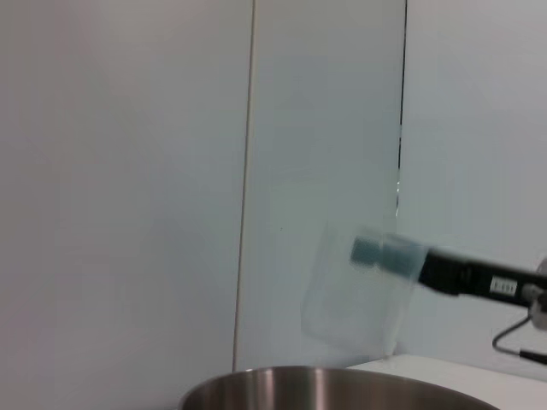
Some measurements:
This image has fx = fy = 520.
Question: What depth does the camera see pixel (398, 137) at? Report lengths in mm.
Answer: ~941 millimetres

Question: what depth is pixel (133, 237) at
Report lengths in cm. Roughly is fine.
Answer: ~54 centimetres

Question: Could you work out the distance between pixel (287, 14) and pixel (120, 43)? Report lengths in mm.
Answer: ~275 millimetres

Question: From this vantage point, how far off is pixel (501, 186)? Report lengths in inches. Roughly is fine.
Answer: ~33 inches

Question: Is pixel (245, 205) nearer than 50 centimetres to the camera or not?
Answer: no

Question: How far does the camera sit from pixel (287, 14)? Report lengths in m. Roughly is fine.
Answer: ~0.71 metres

